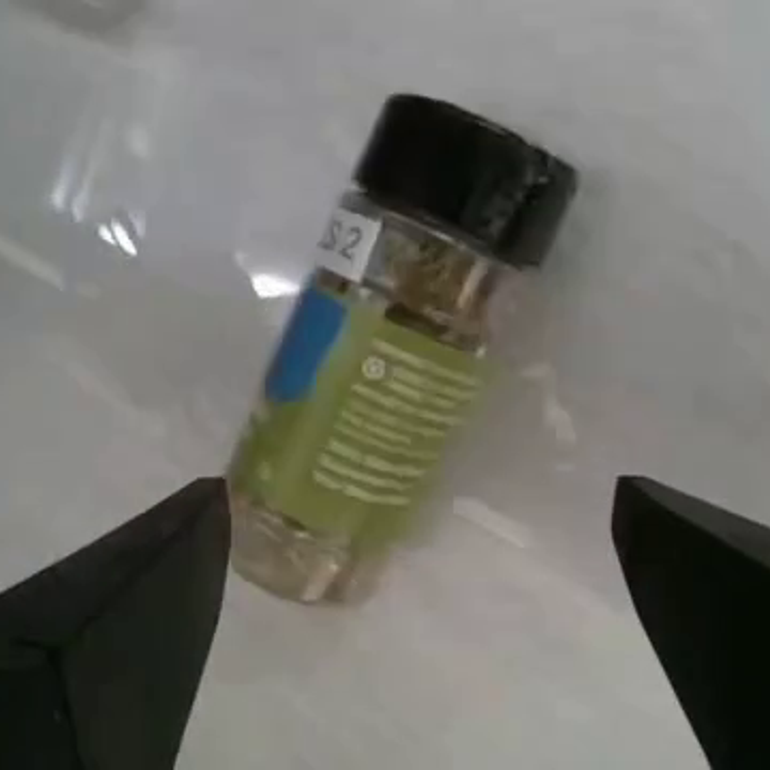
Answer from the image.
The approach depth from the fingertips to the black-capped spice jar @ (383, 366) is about 3.5 centimeters.
